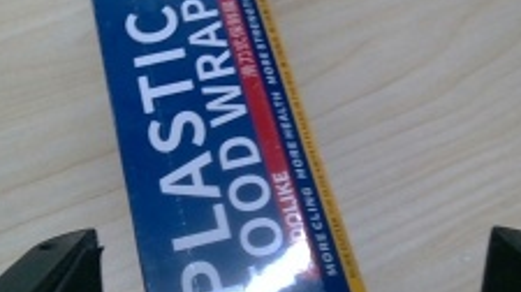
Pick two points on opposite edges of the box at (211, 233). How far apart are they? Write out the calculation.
Actual span ≈ 4.7 cm
Endpoints: (137, 248), (337, 208)
Span in pixels = √((337 - 137)² + (248 - 208)²) = 204 px
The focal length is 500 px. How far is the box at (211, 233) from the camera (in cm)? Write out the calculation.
Depth = focal length · actual span / span in pixels = 500 · 4.7 / 204 = 11.5 cm
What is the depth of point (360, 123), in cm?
19.4
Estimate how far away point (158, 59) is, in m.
0.130
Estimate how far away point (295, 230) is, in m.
0.116
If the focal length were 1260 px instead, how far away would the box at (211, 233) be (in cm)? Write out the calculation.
Depth = focal length · actual span / span in pixels = 1260 · 4.7 / 204 = 29.0 cm
